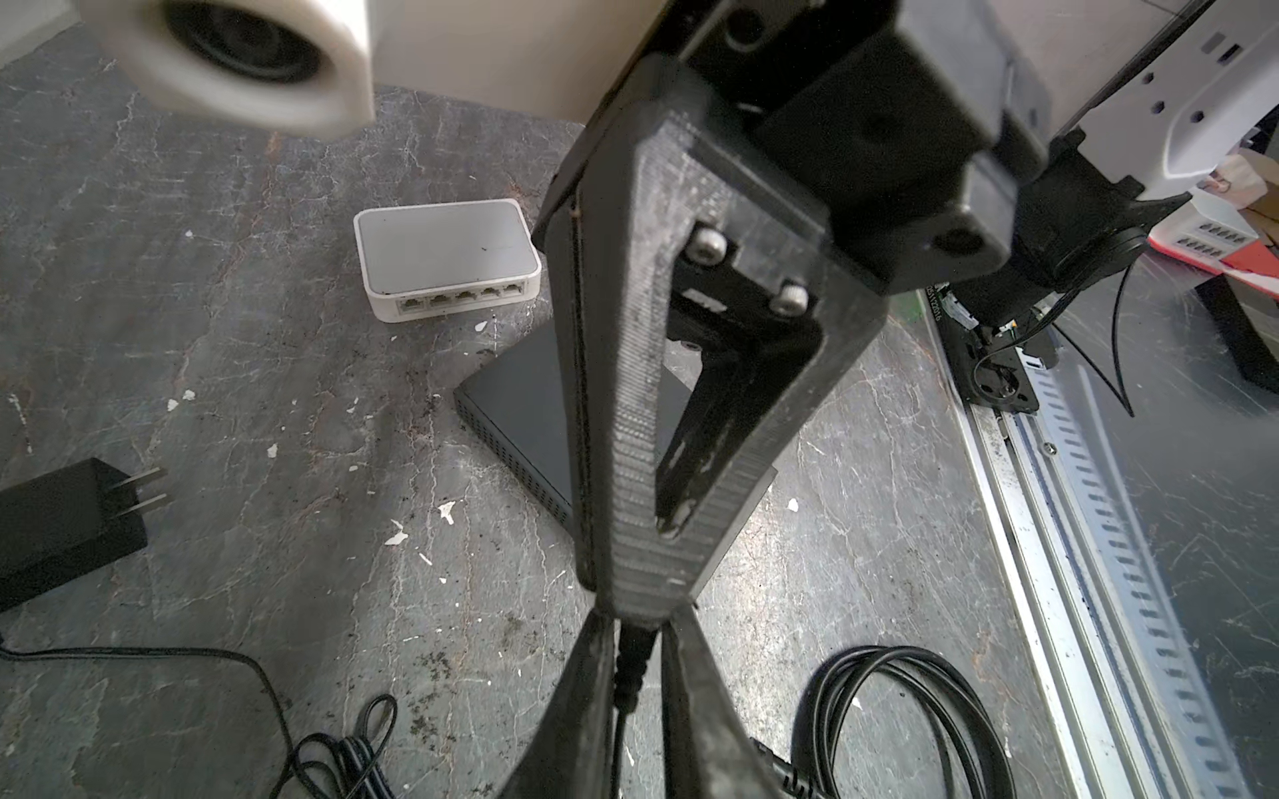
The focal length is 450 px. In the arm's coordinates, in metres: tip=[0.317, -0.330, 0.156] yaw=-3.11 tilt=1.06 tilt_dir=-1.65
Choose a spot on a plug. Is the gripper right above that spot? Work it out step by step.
Plug: at (633, 668)
Where the gripper would land: (634, 637)
Error right in the image: about -0.003 m
Error up in the image: about -0.005 m
Image right, in the arm's axes = (cos(yaw), sin(yaw)) = (cos(-3.11), sin(-3.11)) = (-1.000, -0.032)
Image up, in the arm's axes = (-sin(yaw), cos(yaw)) = (0.032, -1.000)
Move = error right * image right + error up * image up = -0.003 * (-1.000, -0.032) + (-0.005) * (0.032, -1.000) = (0.003, 0.005) m
New position = tip + move = (0.317, -0.330) + (0.003, 0.005) = (0.320, -0.325) m
Length of the move = sqrt(0.003^2 + 0.005^2) = 0.006 m
Lined up (within 0.02 m)? 0.006 < 0.02, so yes
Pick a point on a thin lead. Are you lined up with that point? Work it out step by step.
Thin lead: at (207, 653)
Where the gripper would land: (634, 637)
Error right in the image: about -0.150 m
Error up in the image: about 0.006 m (as if seen from straight overhead; perspective puts the point's pixel below the landing spot)
Image right, in the arm's axes = (cos(yaw), sin(yaw)) = (cos(-3.11), sin(-3.11)) = (-1.000, -0.032)
Image up, in the arm's axes = (-sin(yaw), cos(yaw)) = (0.032, -1.000)
Move = error right * image right + error up * image up = -0.150 * (-1.000, -0.032) + 0.006 * (0.032, -1.000) = (0.150, -0.001) m
New position = tip + move = (0.317, -0.330) + (0.150, -0.001) = (0.467, -0.331) m
Length of the move = sqrt(0.150^2 + (-0.001)^2) = 0.150 m
Lined up (within 0.02 m)? 0.150 >= 0.02, so no
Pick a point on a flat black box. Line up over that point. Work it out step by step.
Flat black box: at (511, 421)
Where the gripper would land: (634, 637)
Error right in the image: about -0.043 m
Error up in the image: about 0.104 m
Image right, in the arm's axes = (cos(yaw), sin(yaw)) = (cos(-3.11), sin(-3.11)) = (-1.000, -0.032)
Image up, in the arm's axes = (-sin(yaw), cos(yaw)) = (0.032, -1.000)
Move = error right * image right + error up * image up = -0.043 * (-1.000, -0.032) + 0.104 * (0.032, -1.000) = (0.046, -0.103) m
New position = tip + move = (0.317, -0.330) + (0.046, -0.103) = (0.363, -0.433) m
Length of the move = sqrt(0.046^2 + (-0.103)^2) = 0.113 m
Lined up before the move (within 0.02 m)? 0.113 >= 0.02, so no
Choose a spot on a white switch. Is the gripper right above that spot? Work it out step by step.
White switch: at (447, 267)
Where the gripper would land: (634, 637)
Error right in the image: about -0.096 m
Error up in the image: about 0.199 m
Image right, in the arm's axes = (cos(yaw), sin(yaw)) = (cos(-3.11), sin(-3.11)) = (-1.000, -0.032)
Image up, in the arm's axes = (-sin(yaw), cos(yaw)) = (0.032, -1.000)
Move = error right * image right + error up * image up = -0.096 * (-1.000, -0.032) + 0.199 * (0.032, -1.000) = (0.102, -0.196) m
New position = tip + move = (0.317, -0.330) + (0.102, -0.196) = (0.419, -0.526) m
Length of the move = sqrt(0.102^2 + (-0.196)^2) = 0.221 m
Lined up (within 0.02 m)? 0.221 >= 0.02, so no
